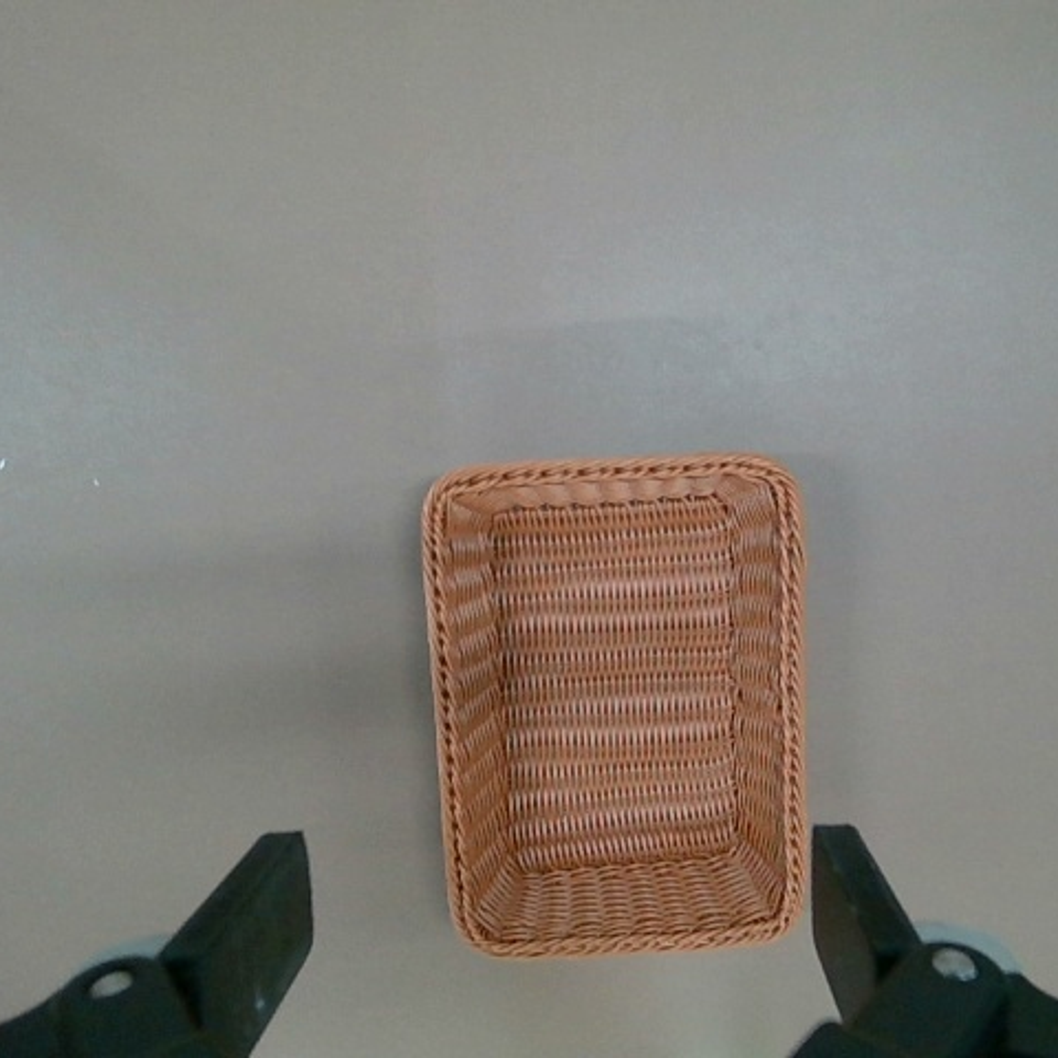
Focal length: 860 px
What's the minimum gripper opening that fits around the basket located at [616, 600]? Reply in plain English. Around 24.0 centimeters across.
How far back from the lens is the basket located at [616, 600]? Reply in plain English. 60.9 centimeters from the camera.
